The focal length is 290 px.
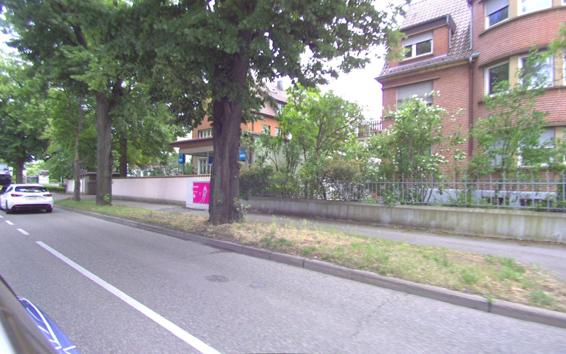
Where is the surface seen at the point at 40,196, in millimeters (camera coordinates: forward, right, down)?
(13889, -11237, 929)

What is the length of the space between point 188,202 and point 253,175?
4999mm

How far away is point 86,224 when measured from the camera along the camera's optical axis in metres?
11.1

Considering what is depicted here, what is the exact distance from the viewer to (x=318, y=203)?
11.5 meters

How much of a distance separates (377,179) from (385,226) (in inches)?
64.0

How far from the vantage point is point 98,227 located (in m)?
10.4

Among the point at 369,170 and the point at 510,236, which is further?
the point at 369,170

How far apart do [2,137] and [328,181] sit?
38.9 meters

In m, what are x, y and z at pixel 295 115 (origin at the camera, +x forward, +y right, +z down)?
(13.57, 0.80, -2.71)

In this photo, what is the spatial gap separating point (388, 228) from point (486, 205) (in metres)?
2.71

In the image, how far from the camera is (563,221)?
6900 millimetres

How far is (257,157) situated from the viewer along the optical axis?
1454 cm

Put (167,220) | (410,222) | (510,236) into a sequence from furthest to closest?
(167,220)
(410,222)
(510,236)

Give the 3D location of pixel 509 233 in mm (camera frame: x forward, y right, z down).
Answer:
(7516, 5898, 1437)

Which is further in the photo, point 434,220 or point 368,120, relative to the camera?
point 368,120

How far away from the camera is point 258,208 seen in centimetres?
1353

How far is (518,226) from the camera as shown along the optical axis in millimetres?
7410

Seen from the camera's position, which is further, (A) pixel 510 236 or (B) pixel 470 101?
(B) pixel 470 101

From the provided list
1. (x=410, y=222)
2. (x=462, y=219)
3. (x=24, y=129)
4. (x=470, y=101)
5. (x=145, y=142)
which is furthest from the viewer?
(x=24, y=129)

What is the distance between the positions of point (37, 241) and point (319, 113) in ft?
32.9

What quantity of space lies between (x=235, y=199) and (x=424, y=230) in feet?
18.5

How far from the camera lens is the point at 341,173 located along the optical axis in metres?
10.6

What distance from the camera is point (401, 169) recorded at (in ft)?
36.4
